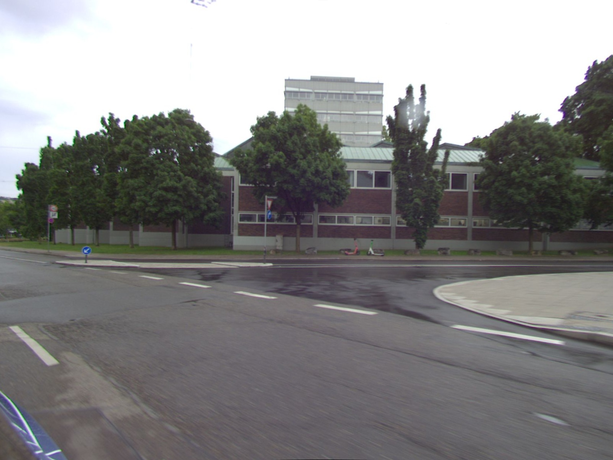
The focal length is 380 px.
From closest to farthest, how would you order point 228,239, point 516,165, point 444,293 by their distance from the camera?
point 444,293
point 516,165
point 228,239

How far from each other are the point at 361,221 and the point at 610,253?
22.1 meters

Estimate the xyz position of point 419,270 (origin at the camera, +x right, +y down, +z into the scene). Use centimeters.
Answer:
(617, 211, 2052)

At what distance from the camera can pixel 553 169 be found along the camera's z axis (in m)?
26.3

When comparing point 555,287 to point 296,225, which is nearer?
point 555,287

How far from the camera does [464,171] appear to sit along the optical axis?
3436 cm

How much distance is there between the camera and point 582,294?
10696 millimetres

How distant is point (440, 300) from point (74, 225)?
58.8 meters

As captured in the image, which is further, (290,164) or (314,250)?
(314,250)

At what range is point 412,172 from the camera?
95.7ft

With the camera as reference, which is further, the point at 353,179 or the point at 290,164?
the point at 353,179

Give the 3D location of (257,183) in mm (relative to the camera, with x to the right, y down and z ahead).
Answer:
(-3391, -3193, 26951)

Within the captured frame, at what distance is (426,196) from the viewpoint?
31.0 meters

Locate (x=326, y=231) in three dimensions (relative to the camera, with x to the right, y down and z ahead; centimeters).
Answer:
(181, 12, 3439)

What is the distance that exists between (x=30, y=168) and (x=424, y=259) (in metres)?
71.9

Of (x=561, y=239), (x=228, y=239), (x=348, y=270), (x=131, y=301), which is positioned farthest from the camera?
(x=228, y=239)

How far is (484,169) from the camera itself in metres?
34.4

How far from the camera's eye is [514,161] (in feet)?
91.5

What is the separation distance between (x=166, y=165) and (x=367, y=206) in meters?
19.2

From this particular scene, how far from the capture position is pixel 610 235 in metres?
34.5

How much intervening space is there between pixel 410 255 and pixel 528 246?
1401 cm

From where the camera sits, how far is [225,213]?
136 feet

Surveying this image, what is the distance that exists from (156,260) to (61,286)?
1628 centimetres
